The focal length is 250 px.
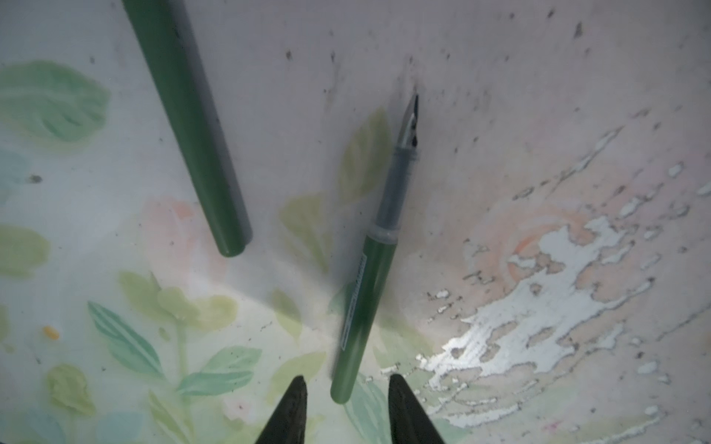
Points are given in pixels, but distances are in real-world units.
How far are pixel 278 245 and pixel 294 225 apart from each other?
0.011 meters

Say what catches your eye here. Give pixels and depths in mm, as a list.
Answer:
- nib [412, 118]: 84 mm
- green pen [363, 292]: 98 mm

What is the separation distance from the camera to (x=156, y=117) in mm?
90

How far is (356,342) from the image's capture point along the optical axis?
0.106 metres

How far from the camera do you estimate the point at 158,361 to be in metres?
0.130

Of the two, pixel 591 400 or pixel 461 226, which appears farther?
pixel 591 400

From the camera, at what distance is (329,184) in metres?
0.094

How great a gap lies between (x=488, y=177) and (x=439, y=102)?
3.0 centimetres

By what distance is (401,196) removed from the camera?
90mm

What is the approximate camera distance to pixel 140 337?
0.125 meters

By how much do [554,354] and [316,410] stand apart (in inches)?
4.59

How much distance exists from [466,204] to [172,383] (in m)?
0.167

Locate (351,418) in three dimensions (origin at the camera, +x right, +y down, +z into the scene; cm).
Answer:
(0.3, 8.7, 13.3)

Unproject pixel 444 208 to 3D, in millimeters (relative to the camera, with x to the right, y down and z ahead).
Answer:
(37, -12, 93)

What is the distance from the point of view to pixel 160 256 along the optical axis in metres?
0.109

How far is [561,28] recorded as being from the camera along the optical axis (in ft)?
0.242

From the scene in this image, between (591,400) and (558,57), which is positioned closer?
(558,57)
